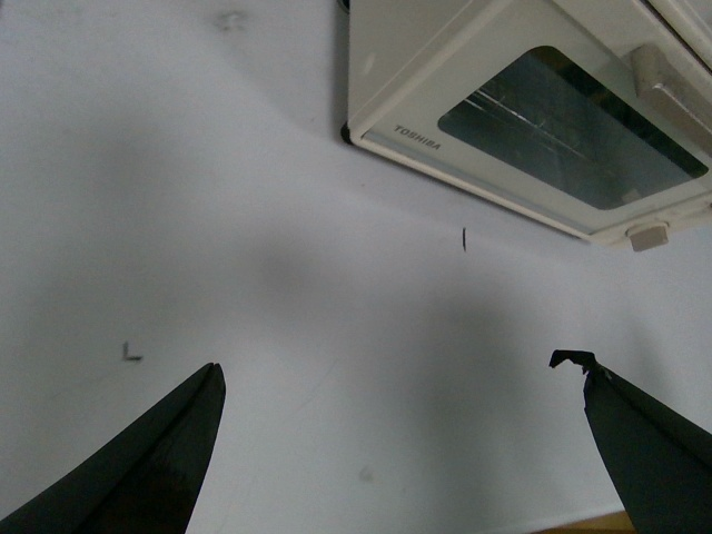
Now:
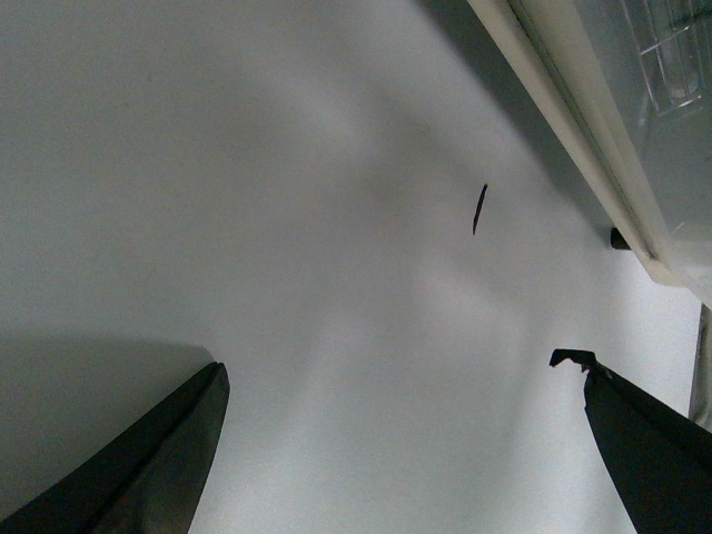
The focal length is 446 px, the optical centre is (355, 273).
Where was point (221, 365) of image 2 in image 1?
on the gripper
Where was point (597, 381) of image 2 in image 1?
on the gripper
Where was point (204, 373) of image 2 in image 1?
on the gripper
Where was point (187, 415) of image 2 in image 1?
on the gripper
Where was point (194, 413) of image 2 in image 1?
on the gripper
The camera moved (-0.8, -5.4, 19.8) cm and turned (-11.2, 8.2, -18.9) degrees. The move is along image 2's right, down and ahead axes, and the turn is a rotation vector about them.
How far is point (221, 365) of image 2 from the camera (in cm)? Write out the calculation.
In image 1: it moves with the camera, so can't triangulate
Depth by eye ≈ 9.6 cm
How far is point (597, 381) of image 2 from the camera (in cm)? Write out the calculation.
In image 1: it moves with the camera, so can't triangulate
Depth by eye ≈ 9.4 cm
